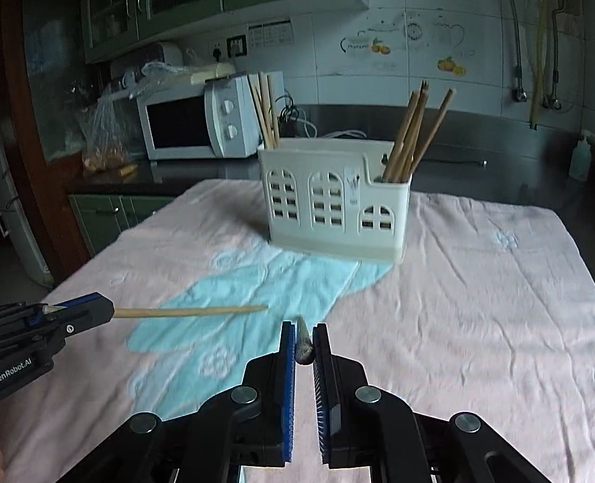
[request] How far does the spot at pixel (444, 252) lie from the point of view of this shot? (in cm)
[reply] The camera is 41.6 cm from the spot at pixel (444, 252).
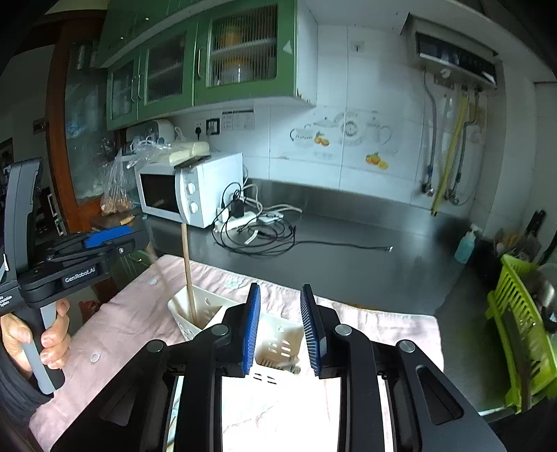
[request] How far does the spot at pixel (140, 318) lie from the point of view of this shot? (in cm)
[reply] The camera is 39.0 cm from the spot at pixel (140, 318).
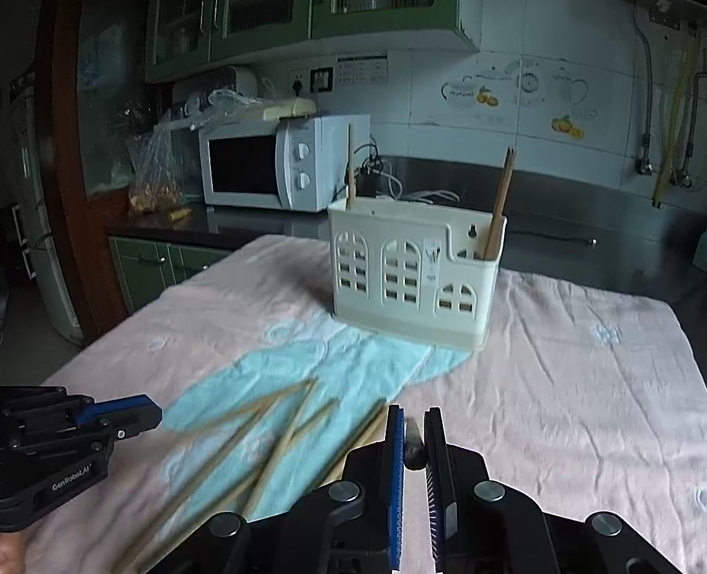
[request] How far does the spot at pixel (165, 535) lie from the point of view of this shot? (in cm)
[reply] The camera is 21.8 cm from the spot at pixel (165, 535).
